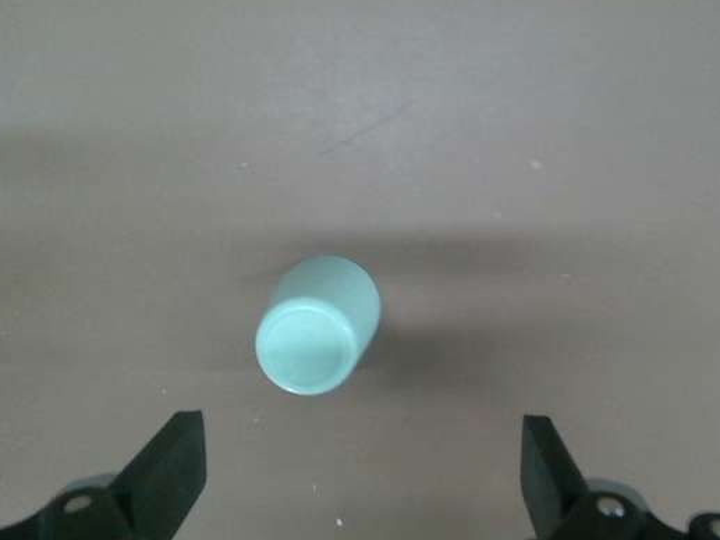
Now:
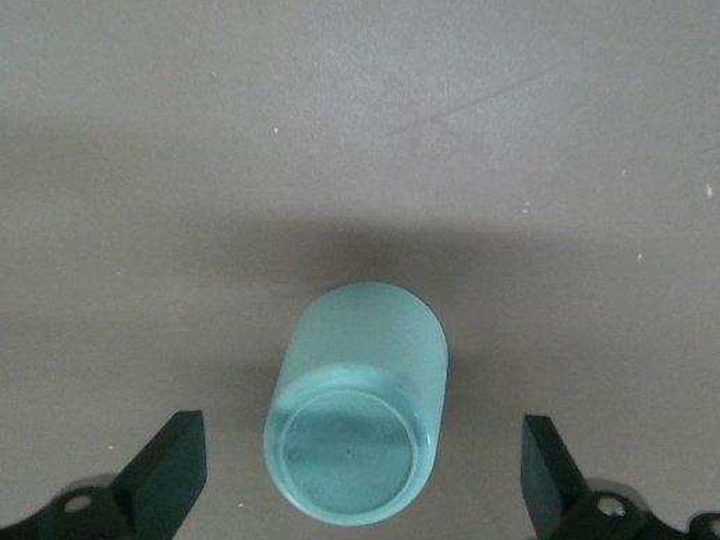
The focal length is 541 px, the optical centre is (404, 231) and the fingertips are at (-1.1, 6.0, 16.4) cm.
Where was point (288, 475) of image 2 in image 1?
[272, 367]
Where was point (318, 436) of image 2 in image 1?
[287, 342]
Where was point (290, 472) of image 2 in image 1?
[273, 365]
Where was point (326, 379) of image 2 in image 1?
[290, 307]
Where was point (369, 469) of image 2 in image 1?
[320, 357]
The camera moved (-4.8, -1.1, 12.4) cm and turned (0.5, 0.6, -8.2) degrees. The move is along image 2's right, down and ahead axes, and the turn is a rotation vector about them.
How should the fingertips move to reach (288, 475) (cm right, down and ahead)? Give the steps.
In image 1: (272, 367)
Lens distortion: small
Without the rotation = (272, 367) rotated by (-0.5, -0.6, 8.2) degrees = (247, 352)
Disparity in y = 352 - 475 = -123 px
Pixels from centre = 352 - 231 = 121 px
Depth = (focal length * move down - pixels from centre * move ahead) / disparity = (541 * (-1.1) - 121 * 12.4) / (-123) = (-595.1 - 1500.4) / (-123) = -2095.5 / (-123) = 17.0 cm
Right of the camera = (x - centre x) * depth / focal length = (288 - 404) * 17.0 / 541 = -3.6 cm
Down from the camera = (y - centre y) * depth / focal length = (475 - 231) * 17.0 / 541 = 7.7 cm
From the fingertips = (right, down, depth) - fingertips = (-3.6, 7.7, 17.0) - (-1.1, 6.0, 16.4) = (-2.5, 1.7, 0.6) cm
Would the fingertips close on that exact spot? no
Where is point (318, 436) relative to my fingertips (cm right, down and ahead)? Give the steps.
In image 1: (287, 342)
Lens distortion: small
Without the rotation = (287, 342) rotated by (-0.5, -0.6, 8.2) degrees = (266, 329)
Disparity in y = 329 - 436 = -107 px
Pixels from centre = 329 - 231 = 98 px
Depth = (focal length * move down - pixels from centre * move ahead) / disparity = (541 * (-1.1) - 98 * 12.4) / (-107) = (-595.1 - 1215.2) / (-107) = -1810.3 / (-107) = 16.9 cm
Right of the camera = (x - centre x) * depth / focal length = (318 - 404) * 16.9 / 541 = -2.7 cm
Down from the camera = (y - centre y) * depth / focal length = (436 - 231) * 16.9 / 541 = 6.4 cm
From the fingertips = (right, down, depth) - fingertips = (-2.7, 6.4, 16.9) - (-1.1, 6.0, 16.4) = (-1.6, 0.4, 0.5) cm
Would the fingertips close on that exact spot? maybe
